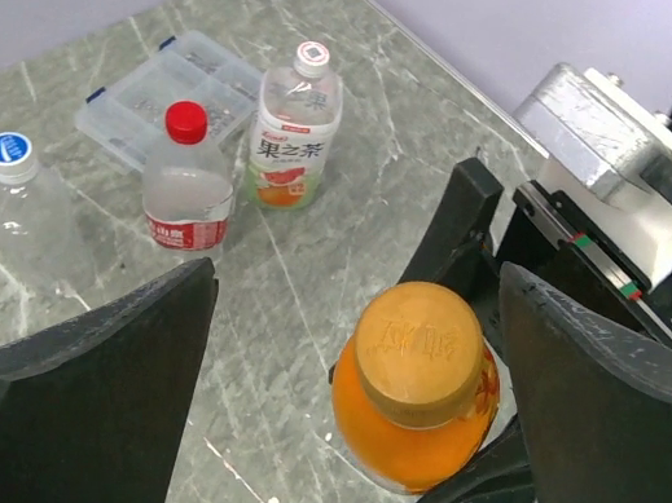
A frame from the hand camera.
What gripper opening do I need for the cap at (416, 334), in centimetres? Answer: 3.8 cm
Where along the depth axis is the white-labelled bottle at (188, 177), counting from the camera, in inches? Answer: 18.8 in
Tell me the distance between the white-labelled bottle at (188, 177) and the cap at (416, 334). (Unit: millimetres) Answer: 359 mm
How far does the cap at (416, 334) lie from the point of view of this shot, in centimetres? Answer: 16.8 cm
